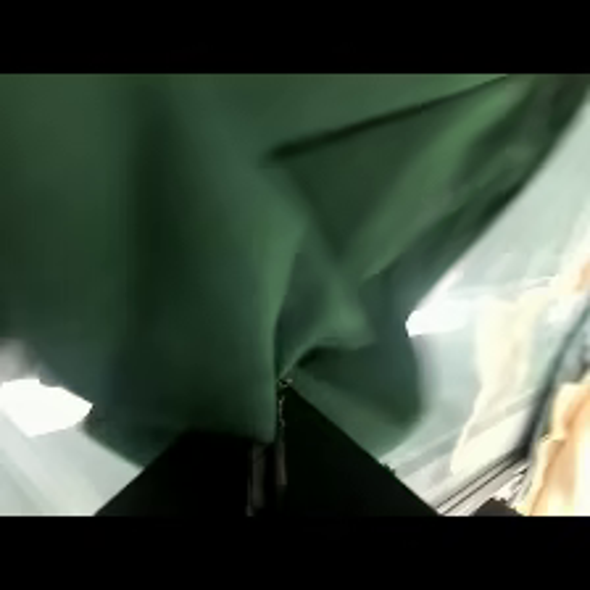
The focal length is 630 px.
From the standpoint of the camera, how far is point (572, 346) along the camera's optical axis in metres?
0.559

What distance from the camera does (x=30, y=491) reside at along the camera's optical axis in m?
0.184

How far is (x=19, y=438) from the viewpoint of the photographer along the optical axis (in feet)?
0.572

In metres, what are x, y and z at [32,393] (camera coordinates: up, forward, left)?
(-0.024, 0.171, 0.065)

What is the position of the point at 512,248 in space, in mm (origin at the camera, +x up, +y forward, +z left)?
(33, 369, -138)

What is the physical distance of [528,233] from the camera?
37.5 centimetres

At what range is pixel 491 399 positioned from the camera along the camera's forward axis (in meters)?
0.459

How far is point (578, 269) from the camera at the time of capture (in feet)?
1.562

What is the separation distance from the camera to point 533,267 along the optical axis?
407 mm

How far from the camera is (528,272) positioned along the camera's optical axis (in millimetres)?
403

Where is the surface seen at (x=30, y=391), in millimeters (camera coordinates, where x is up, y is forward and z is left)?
(-23, 170, 66)

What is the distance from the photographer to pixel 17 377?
0.165m
